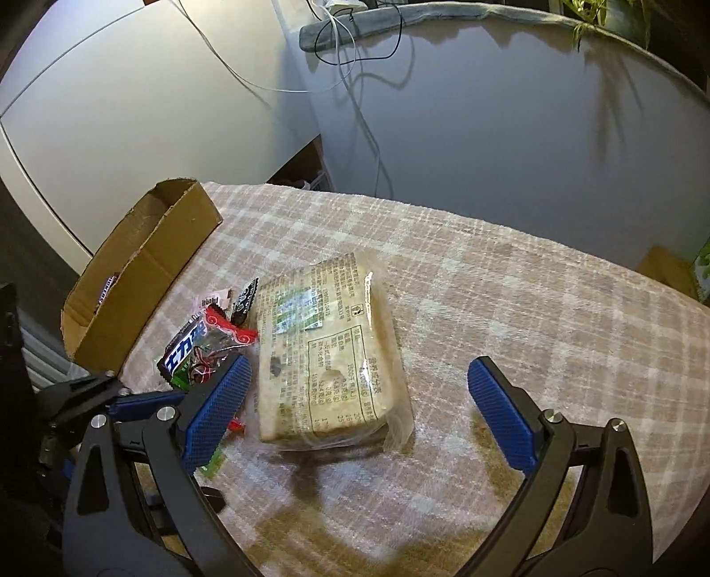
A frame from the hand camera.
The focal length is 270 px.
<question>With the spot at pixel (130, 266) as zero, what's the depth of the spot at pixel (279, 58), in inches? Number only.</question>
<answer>10.5</answer>
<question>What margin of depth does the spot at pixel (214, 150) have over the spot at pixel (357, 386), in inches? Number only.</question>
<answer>13.0</answer>
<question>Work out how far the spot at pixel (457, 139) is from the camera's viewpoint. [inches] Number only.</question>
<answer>20.2</answer>
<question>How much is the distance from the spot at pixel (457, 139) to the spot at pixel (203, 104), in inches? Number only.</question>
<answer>20.9</answer>
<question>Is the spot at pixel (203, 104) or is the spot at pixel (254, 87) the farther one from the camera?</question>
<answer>spot at pixel (254, 87)</answer>
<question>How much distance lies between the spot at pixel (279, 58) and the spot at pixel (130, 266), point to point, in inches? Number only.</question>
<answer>22.8</answer>
